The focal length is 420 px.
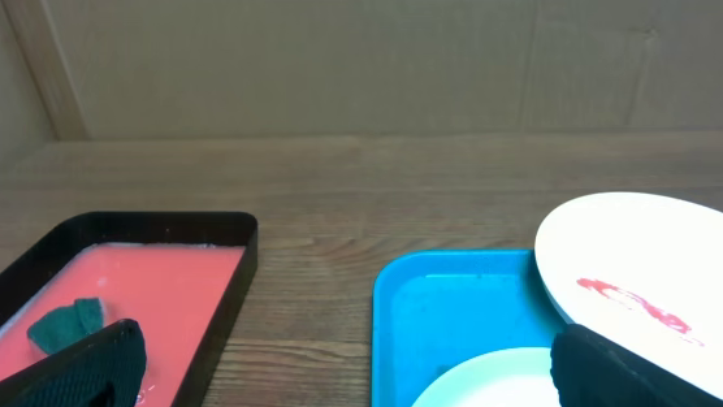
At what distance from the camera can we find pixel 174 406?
22.0 centimetres

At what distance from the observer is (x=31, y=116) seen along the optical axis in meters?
0.632

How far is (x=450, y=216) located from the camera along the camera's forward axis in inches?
16.94

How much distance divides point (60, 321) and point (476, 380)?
0.282 meters

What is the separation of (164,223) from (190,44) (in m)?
0.322

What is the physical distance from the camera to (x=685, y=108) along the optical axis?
575mm

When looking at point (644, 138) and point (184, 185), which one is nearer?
point (184, 185)

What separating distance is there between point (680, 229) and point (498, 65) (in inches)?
12.19

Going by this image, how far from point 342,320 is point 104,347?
249 mm

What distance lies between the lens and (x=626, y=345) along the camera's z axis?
0.906ft

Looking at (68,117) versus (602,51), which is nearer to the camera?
(602,51)

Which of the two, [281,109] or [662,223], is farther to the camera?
[281,109]

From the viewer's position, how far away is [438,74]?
57.7 centimetres

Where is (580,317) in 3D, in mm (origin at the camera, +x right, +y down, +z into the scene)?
(146, 76, 285)

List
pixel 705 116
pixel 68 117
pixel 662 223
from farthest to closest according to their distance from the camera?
pixel 68 117 → pixel 705 116 → pixel 662 223

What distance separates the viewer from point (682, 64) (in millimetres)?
548

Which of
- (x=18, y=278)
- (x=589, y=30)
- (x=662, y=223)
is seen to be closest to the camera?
(x=18, y=278)

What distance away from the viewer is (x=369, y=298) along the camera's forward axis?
33.7 centimetres

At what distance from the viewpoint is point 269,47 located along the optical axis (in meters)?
0.577

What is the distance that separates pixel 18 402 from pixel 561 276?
328 millimetres

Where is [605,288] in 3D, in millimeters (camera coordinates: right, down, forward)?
(179, 62, 314)

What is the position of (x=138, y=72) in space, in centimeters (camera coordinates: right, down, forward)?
(-33.1, -19.5, 61.0)

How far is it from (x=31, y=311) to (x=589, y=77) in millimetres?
664
